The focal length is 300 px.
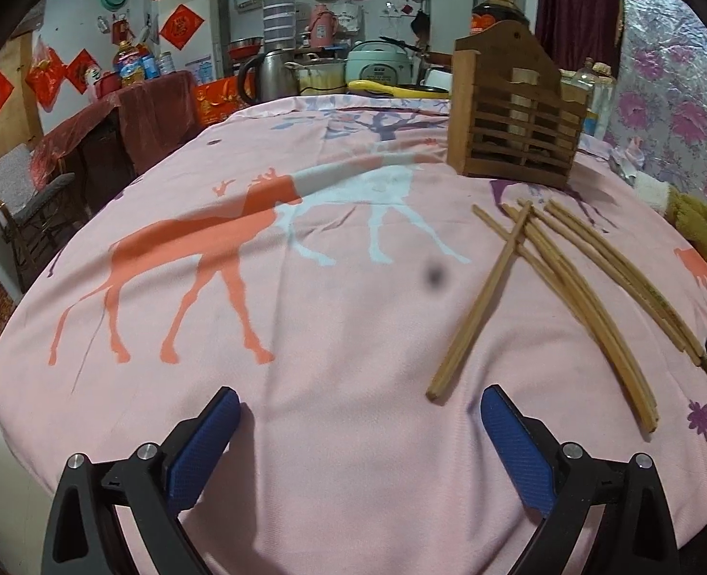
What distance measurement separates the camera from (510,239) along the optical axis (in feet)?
0.64

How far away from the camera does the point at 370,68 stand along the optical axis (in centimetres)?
72.5

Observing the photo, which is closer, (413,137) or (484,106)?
(484,106)

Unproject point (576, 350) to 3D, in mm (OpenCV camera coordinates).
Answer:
(121, 32, 124)

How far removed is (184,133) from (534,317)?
2.16 m

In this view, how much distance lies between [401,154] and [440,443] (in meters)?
0.28

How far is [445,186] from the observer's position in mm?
250

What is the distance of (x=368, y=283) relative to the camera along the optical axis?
0.16 meters

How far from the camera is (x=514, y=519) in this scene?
7.0cm

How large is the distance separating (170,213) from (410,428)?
0.26 meters

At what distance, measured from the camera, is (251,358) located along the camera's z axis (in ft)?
0.42

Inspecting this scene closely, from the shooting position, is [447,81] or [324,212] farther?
[447,81]

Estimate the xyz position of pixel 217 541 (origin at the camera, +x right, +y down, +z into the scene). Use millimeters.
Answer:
(-50, 89, 67)

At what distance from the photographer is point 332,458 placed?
0.10 m

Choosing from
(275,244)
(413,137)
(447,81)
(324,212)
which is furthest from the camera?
(447,81)

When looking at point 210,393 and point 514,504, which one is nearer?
point 514,504

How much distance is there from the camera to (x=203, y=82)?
5.426 feet

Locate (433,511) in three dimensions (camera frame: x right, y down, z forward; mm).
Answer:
(27, 76, 77)

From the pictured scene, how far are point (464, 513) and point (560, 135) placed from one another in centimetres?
34.1

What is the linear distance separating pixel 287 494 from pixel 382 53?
102.4 centimetres

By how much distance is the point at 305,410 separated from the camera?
11.0 cm

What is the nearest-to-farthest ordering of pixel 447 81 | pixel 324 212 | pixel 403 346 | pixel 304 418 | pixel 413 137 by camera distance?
1. pixel 304 418
2. pixel 403 346
3. pixel 324 212
4. pixel 413 137
5. pixel 447 81

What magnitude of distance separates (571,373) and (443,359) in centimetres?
7.1
